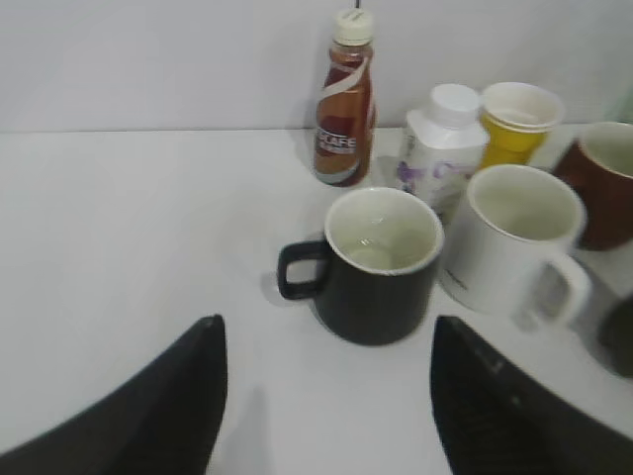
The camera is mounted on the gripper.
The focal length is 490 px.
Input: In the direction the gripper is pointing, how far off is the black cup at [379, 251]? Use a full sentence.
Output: The approach depth from the fingertips to the black cup at [379, 251] is about 10.2 in.
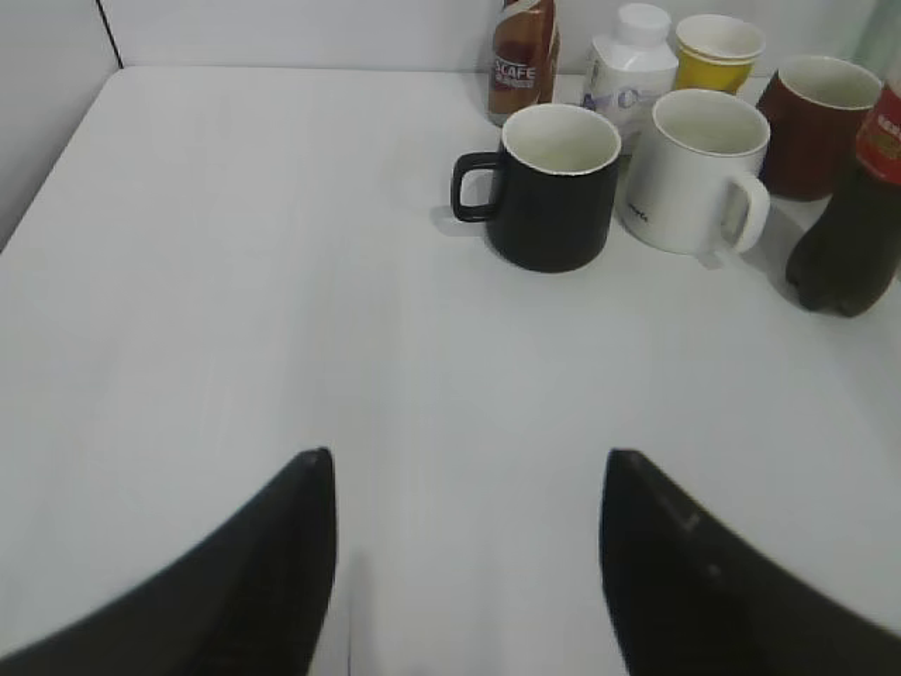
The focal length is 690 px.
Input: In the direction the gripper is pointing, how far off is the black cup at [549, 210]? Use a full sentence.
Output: The approach depth from the fingertips to the black cup at [549, 210] is about 13.5 in.
